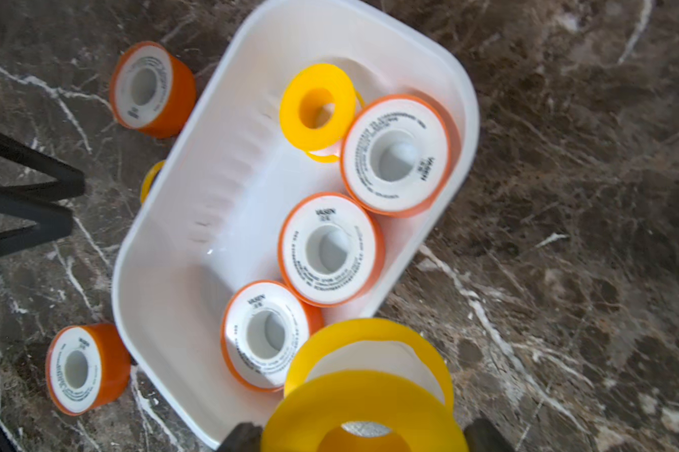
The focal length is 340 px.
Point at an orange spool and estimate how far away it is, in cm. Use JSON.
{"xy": [153, 84], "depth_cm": 30.2}
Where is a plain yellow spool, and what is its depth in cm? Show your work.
Pixel: (322, 88)
Endpoints: (301, 150), (337, 67)
Apparent size = sqrt((337 - 301)^2 + (150 - 67)^2) = 90 px
Actual size ≈ 5.9 cm
Depth = focal length * actual size / apparent size = 340 * 5.9 / 90 = 22.3 cm
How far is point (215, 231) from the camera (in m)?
0.28
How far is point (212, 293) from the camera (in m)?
0.28
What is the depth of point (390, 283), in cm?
17.2
